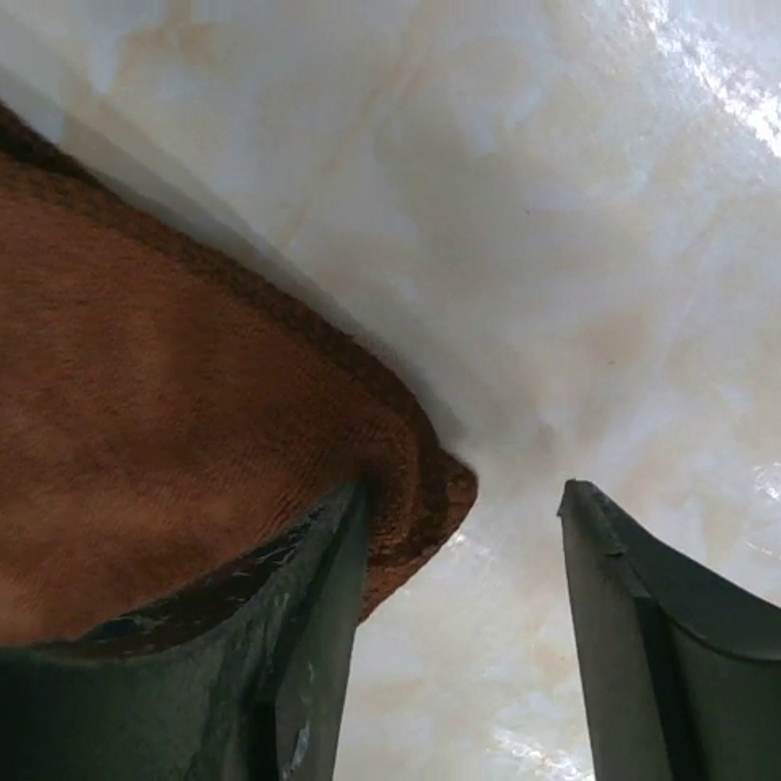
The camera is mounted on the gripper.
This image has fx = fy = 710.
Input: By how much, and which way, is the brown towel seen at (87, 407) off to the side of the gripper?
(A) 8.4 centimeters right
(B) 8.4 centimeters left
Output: (B) 8.4 centimeters left
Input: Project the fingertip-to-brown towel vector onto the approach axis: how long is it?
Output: 1.7 centimeters
